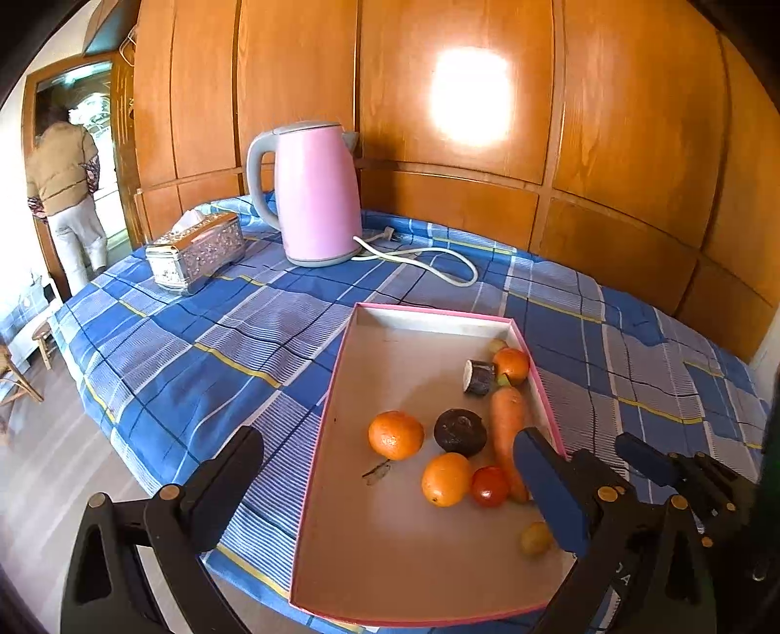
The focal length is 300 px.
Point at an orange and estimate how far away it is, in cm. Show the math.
Location: (396, 434)
Endpoints: (382, 455), (409, 415)
Span in pixels = sqrt((409 - 382)**2 + (455 - 415)**2) = 48 px
Actual span ~ 3.5 cm
Distance from the camera = focal length * actual span / span in pixels = 300 * 3.5 / 48 = 21.9 cm
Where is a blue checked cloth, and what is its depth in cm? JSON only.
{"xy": [169, 373], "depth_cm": 28.2}
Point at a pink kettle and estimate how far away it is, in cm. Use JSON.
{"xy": [315, 181], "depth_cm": 40.5}
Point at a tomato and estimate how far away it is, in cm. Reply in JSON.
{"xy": [488, 481], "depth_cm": 18.4}
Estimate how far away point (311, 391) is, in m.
0.28
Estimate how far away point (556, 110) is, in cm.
34.6
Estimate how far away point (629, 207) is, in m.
0.38
